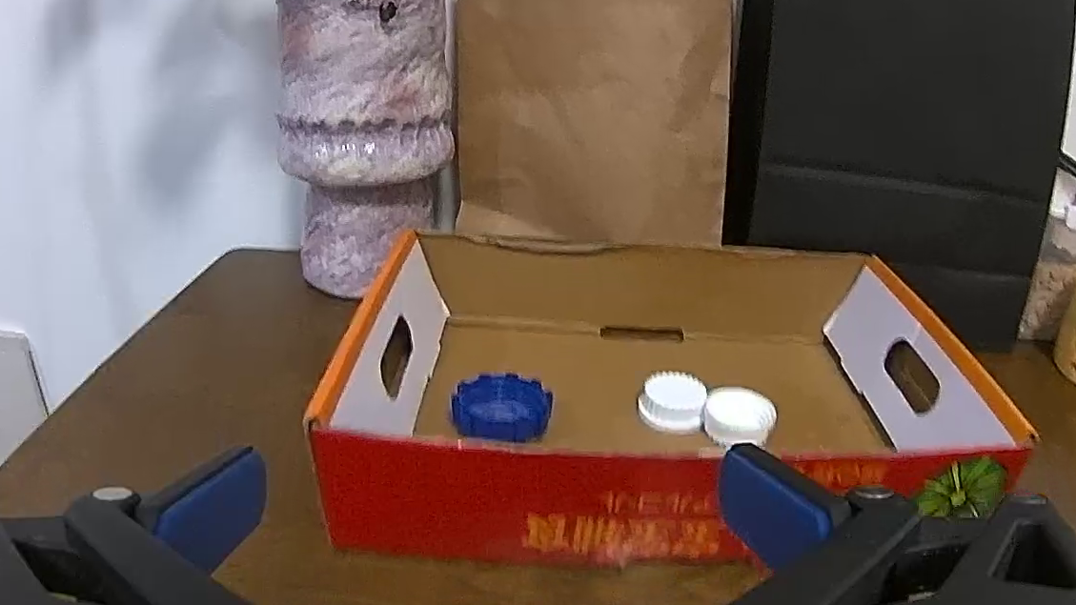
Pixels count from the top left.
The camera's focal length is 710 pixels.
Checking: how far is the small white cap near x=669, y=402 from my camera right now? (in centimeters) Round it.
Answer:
39 cm
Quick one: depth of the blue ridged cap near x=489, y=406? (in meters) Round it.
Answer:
0.37 m
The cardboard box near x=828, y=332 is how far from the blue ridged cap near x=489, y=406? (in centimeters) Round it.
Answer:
27 cm
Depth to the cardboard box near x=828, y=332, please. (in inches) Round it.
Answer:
19 in
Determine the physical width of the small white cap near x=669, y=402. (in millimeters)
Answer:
37 mm
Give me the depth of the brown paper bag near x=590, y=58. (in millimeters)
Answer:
493 mm
